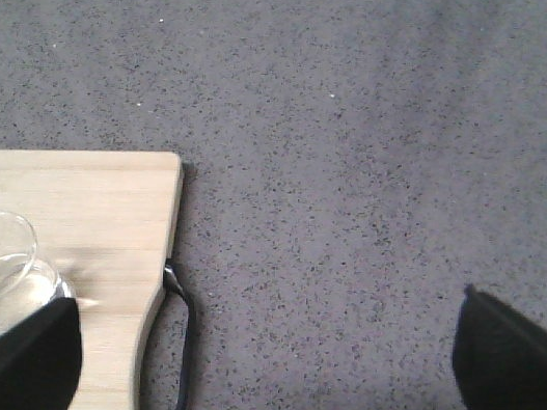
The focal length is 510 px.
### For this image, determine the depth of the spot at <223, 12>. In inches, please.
18.6

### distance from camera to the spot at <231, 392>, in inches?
10.7

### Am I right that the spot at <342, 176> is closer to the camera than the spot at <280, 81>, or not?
Yes.

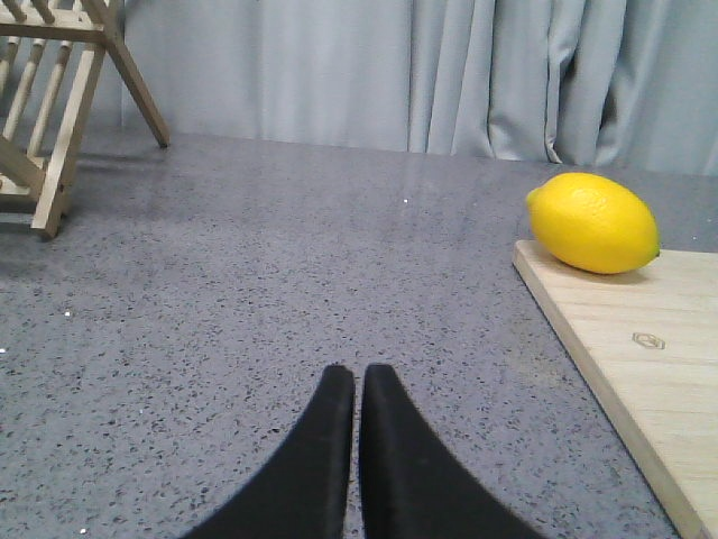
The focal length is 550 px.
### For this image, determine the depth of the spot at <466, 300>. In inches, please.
14.9

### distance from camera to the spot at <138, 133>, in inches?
27.6

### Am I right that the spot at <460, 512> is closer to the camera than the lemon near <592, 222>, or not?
Yes.

